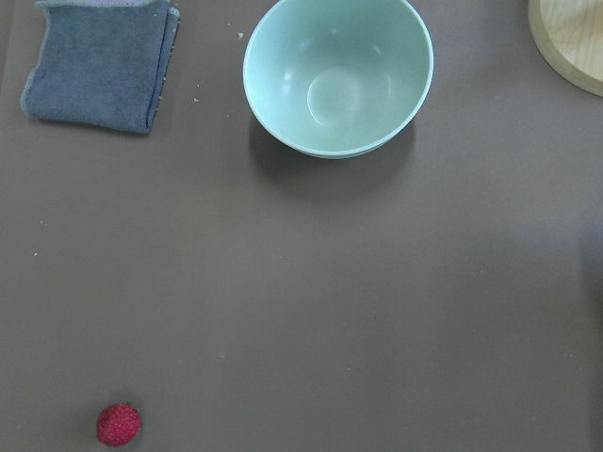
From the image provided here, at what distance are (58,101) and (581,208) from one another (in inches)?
17.28

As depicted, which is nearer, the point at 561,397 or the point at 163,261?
the point at 561,397

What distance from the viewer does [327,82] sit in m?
0.358

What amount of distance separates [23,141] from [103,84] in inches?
3.76

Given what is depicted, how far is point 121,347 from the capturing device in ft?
1.174

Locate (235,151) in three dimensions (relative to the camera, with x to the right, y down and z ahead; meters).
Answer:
(-0.057, -0.062, 0.369)

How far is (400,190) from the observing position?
344 mm

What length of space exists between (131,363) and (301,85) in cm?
26.7

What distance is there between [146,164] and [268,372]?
20.4 cm

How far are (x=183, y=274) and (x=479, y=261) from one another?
0.767 feet

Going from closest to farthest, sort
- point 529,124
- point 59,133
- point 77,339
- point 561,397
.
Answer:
point 561,397 < point 529,124 < point 77,339 < point 59,133

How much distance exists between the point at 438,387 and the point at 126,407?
0.775 ft

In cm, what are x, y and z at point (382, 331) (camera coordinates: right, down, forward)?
(6.0, 8.1, 33.0)

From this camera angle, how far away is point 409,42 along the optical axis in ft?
1.043

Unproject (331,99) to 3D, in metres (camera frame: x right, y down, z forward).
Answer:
(0.023, -0.102, 0.356)

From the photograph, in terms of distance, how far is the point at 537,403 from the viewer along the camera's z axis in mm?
308

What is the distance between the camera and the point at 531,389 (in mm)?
310

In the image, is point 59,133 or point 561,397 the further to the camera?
point 59,133

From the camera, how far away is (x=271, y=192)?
0.359 metres

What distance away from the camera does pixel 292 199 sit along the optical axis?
356 millimetres

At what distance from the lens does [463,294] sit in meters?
0.326

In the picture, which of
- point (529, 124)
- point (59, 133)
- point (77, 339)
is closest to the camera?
point (529, 124)

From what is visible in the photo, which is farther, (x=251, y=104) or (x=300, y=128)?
(x=300, y=128)
